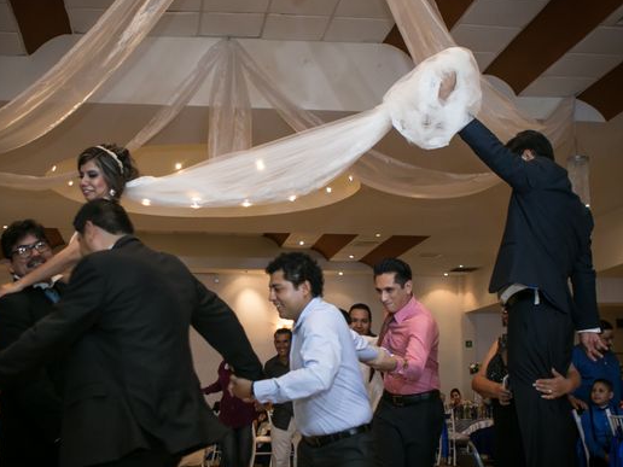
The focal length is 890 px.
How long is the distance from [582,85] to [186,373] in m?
5.59

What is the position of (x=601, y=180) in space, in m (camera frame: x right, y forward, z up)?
(3.39, 10.41, 0.62)

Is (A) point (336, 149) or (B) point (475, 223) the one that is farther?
(B) point (475, 223)

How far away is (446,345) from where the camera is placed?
61.9 feet

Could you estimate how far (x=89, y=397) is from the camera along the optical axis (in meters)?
2.54

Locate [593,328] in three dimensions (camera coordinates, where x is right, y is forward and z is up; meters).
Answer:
(1.06, 3.34, -0.36)

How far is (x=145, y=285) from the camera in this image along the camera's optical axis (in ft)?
8.73

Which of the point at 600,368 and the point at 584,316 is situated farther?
the point at 600,368

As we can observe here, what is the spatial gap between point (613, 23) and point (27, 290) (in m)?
4.79

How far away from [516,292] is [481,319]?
16012mm

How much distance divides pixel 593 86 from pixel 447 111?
4.66 metres

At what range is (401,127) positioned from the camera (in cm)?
336

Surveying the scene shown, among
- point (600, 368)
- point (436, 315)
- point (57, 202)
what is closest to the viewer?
point (600, 368)

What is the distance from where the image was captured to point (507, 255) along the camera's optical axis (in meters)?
3.17

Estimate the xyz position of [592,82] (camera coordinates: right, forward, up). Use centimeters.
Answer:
(232, 737, 124)

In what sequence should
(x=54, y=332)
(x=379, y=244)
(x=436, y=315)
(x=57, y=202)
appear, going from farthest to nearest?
(x=436, y=315) > (x=379, y=244) > (x=57, y=202) > (x=54, y=332)

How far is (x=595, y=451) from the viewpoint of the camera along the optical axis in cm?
694

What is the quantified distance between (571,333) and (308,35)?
13.6 feet

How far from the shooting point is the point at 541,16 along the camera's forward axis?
6.48m

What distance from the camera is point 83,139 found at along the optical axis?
25.6 ft

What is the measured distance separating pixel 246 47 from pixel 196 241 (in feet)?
35.1

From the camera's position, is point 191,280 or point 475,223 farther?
point 475,223

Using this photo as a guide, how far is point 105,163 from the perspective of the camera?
11.8 feet
